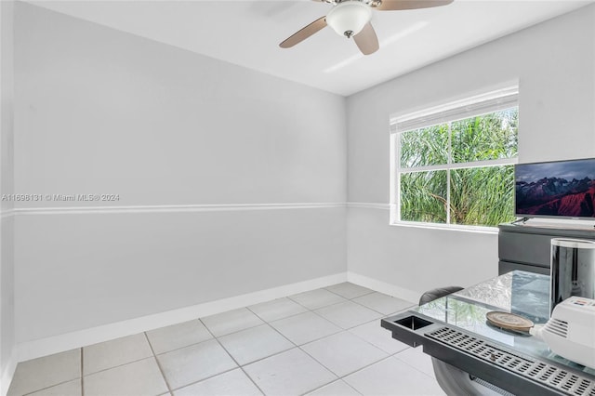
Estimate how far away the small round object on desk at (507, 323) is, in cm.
85.5
